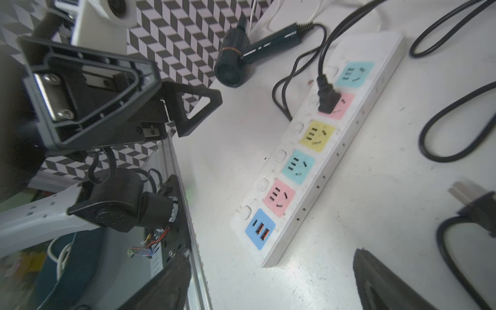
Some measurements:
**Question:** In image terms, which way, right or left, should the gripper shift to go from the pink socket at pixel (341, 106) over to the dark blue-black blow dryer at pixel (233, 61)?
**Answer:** Left.

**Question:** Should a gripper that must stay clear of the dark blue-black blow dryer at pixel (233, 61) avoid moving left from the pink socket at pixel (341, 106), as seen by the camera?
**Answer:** Yes.

